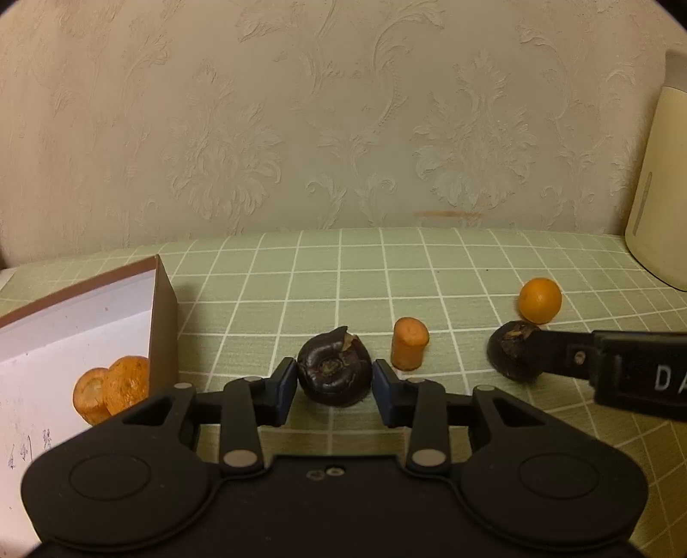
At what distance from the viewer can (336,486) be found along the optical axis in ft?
0.178

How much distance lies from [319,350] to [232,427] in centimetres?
7.5

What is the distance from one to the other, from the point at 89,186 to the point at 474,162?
44.4cm

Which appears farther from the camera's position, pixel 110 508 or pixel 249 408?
pixel 249 408

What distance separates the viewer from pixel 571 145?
253 mm

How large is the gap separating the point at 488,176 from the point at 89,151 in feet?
1.479

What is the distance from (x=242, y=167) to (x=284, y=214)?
2.63 inches

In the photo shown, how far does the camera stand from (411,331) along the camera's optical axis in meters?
0.166

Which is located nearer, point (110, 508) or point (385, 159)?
point (110, 508)

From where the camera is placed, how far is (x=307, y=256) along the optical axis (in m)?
0.268

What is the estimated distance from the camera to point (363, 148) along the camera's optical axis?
0.918 feet

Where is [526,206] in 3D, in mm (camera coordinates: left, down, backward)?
(-210, -94, -303)

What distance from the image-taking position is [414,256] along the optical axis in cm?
26.1

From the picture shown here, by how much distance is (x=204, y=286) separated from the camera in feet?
0.810

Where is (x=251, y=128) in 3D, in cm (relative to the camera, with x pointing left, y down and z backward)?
(8.2, -15.4, -26.8)

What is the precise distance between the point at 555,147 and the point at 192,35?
384 millimetres

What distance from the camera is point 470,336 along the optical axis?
18.8 cm

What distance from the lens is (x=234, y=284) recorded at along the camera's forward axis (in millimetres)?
246

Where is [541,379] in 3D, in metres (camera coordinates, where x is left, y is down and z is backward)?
(-0.120, 0.052, -0.155)

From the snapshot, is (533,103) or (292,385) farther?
(533,103)

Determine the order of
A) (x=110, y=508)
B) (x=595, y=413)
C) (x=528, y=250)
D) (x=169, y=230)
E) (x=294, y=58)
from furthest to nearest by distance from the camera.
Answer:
1. (x=169, y=230)
2. (x=528, y=250)
3. (x=294, y=58)
4. (x=595, y=413)
5. (x=110, y=508)

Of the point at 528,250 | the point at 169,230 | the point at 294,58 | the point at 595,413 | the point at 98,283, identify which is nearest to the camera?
the point at 595,413

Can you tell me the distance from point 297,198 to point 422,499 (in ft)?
0.985
